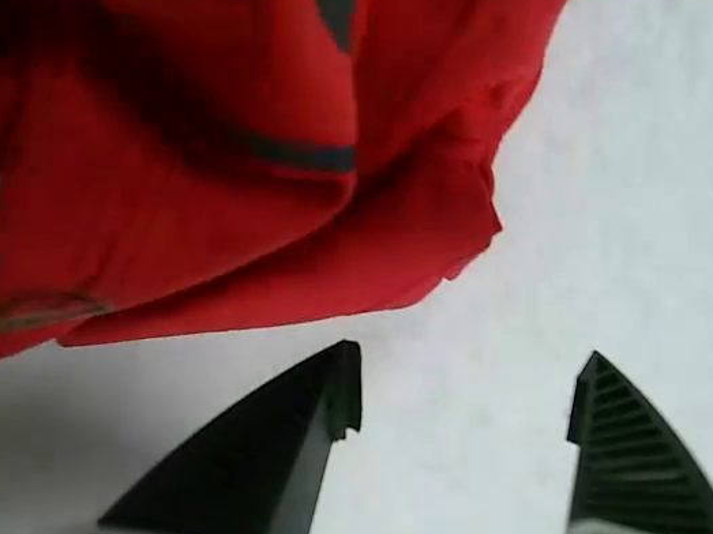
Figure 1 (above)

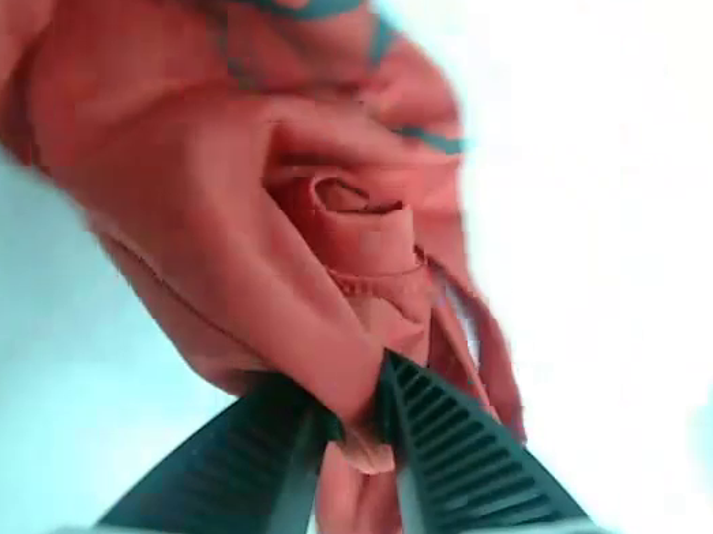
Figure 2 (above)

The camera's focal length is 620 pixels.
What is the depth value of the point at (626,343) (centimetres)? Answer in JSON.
{"answer_cm": 24.5}
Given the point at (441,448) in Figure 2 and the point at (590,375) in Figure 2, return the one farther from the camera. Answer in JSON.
{"answer": "point at (590,375) in Figure 2"}
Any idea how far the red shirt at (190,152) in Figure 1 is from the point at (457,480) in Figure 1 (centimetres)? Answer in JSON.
{"answer_cm": 12.1}
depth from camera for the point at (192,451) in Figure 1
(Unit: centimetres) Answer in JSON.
{"answer_cm": 9.7}
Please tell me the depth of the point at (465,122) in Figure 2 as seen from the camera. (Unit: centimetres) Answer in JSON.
{"answer_cm": 23.5}
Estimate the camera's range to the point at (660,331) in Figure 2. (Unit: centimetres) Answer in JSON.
{"answer_cm": 24.7}
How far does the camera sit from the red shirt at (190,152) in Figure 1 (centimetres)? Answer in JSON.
{"answer_cm": 14.2}
